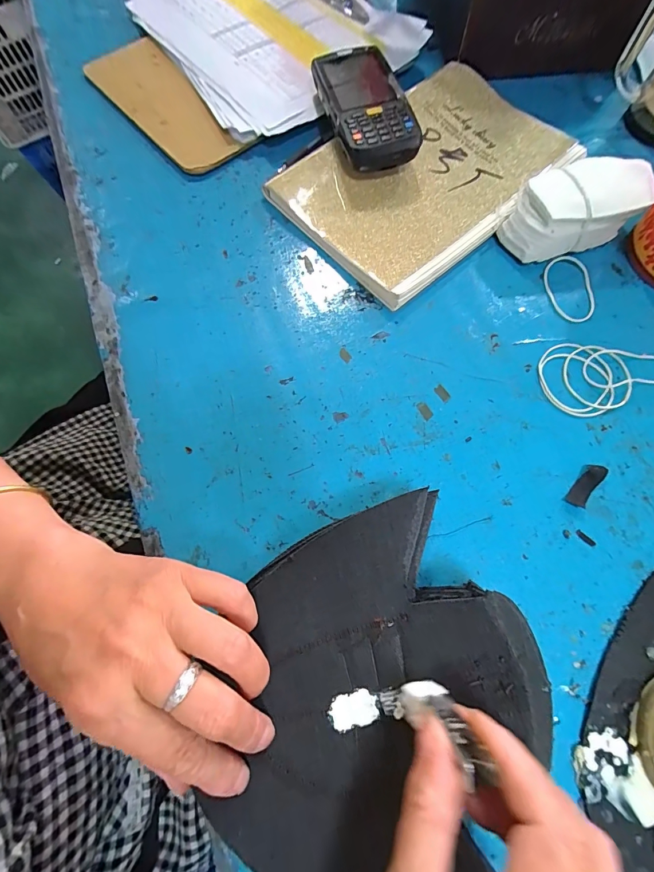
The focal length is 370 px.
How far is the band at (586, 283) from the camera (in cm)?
31.4
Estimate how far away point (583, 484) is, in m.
0.259
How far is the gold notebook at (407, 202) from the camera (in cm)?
34.6
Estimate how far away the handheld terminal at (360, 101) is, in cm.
34.4
